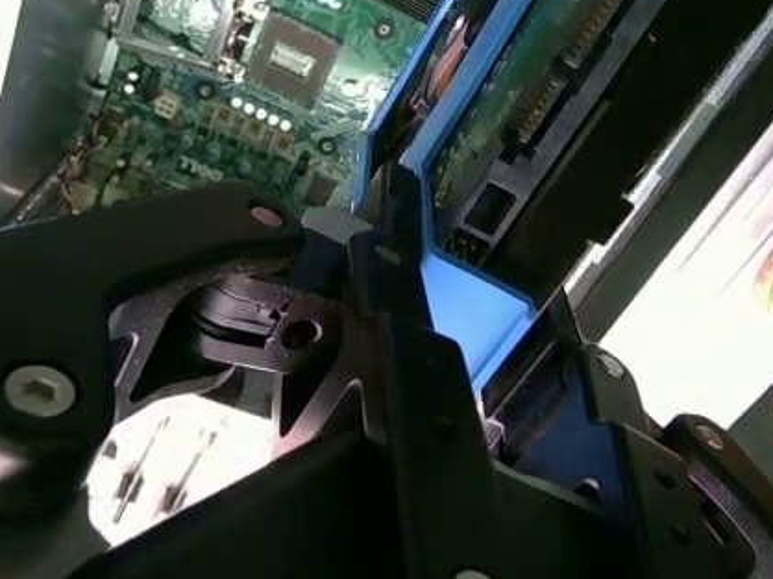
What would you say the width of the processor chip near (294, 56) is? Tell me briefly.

Looks like 0.040 m.

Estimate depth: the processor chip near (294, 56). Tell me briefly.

About 0.402 m from the camera.

